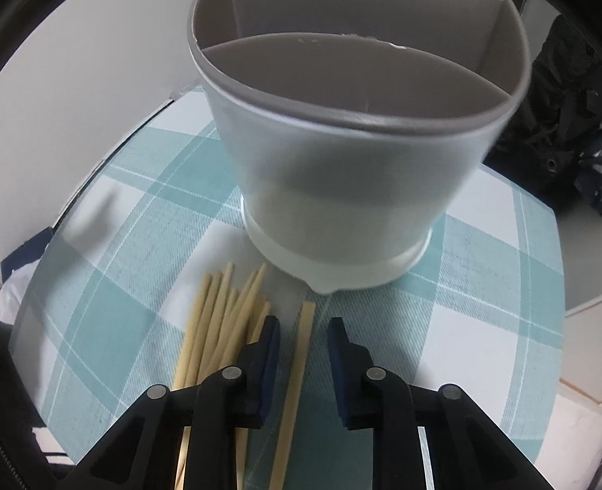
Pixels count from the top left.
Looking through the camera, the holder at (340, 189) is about 0.067 metres away.
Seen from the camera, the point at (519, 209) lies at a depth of 0.163 metres.
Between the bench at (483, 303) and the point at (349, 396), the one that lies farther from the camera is the bench at (483, 303).
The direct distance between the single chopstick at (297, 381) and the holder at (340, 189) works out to 0.091 metres.
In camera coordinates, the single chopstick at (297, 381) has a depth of 0.107 metres.
